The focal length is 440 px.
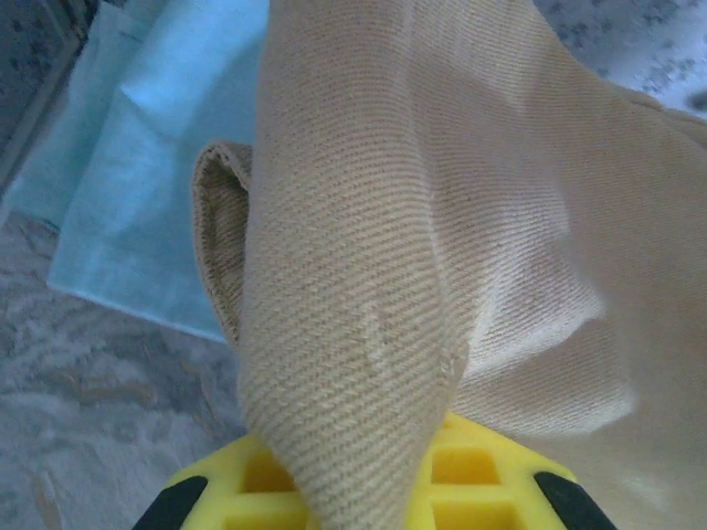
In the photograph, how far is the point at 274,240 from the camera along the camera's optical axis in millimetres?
64

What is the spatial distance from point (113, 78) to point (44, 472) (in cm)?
28.0

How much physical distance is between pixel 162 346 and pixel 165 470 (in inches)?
3.64

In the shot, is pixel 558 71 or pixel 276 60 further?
pixel 558 71

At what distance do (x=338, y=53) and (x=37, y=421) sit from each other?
1.192 ft

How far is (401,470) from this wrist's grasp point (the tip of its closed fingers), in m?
0.037

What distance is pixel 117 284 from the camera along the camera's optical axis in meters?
0.251

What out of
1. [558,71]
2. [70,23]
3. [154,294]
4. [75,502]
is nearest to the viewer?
[558,71]

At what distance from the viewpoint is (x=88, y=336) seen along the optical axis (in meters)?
0.336

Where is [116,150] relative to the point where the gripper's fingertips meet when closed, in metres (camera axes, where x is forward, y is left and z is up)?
(0.188, 0.160, 0.110)

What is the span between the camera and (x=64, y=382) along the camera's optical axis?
1.058 ft

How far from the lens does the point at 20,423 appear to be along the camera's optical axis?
308 mm

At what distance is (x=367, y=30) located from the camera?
0.248 feet

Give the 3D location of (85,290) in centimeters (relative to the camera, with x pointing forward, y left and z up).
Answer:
(24.3, 15.4, -1.4)

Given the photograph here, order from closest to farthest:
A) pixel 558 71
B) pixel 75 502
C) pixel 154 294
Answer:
pixel 558 71
pixel 154 294
pixel 75 502

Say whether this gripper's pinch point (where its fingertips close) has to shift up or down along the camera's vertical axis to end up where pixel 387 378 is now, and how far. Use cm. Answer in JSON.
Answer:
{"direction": "up", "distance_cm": 2.0}

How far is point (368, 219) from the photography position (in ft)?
0.215

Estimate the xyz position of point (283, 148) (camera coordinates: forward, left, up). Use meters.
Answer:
(0.068, 0.012, 0.018)

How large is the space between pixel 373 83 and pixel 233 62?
0.983ft

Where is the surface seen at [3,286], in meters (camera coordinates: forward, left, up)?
(0.336, 0.278, -0.016)

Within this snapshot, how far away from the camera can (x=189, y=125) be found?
302 mm

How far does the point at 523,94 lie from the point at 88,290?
0.241 m

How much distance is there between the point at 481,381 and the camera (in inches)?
4.05

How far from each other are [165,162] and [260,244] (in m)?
0.260

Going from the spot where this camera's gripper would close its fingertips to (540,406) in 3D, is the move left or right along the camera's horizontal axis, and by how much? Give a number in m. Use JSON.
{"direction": "right", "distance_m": 0.045}

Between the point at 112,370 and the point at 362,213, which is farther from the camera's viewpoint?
the point at 112,370

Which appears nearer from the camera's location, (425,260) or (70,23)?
(425,260)
